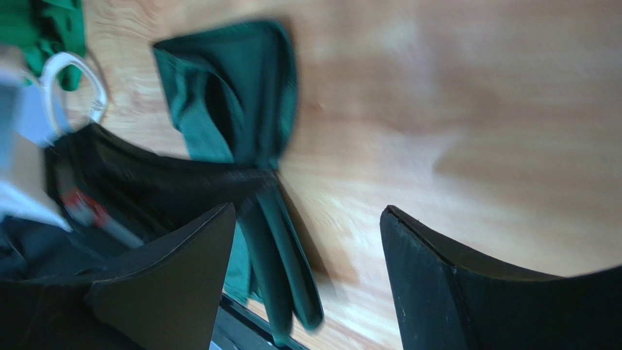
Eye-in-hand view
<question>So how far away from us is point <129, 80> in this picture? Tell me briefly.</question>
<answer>The distance between the lens and point <129, 80> is 36.5 cm.</answer>
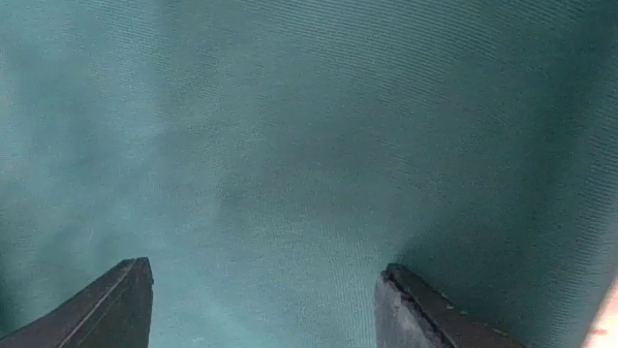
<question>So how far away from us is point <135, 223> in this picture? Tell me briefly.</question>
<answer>The distance between the lens and point <135, 223> is 18.4 cm.</answer>
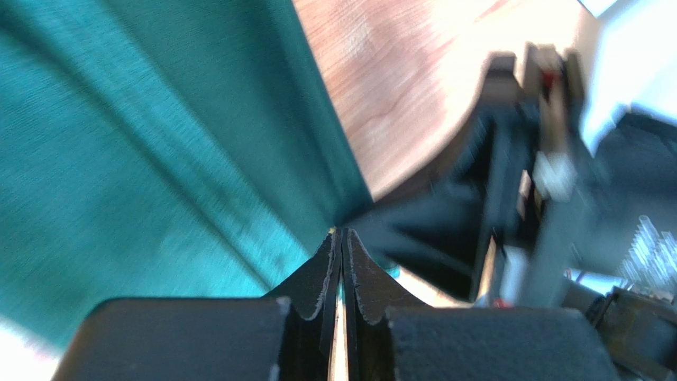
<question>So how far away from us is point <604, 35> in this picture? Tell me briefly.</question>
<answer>The distance between the lens and point <604, 35> is 8.3 cm.</answer>
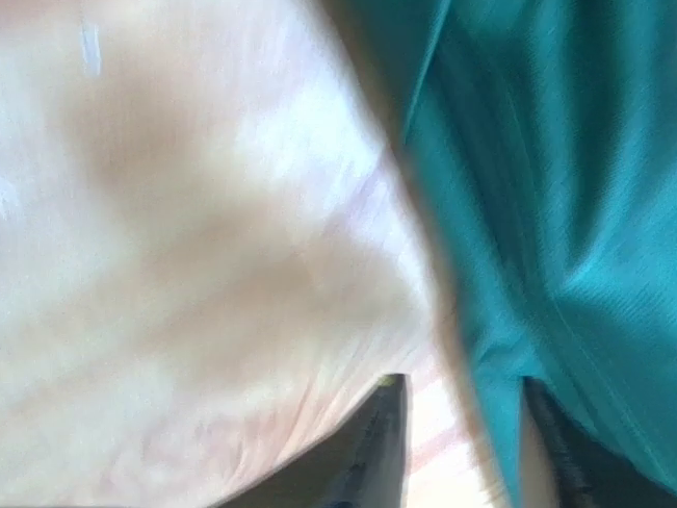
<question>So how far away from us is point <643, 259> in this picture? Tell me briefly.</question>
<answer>The distance between the lens and point <643, 259> is 18.1 cm.</answer>
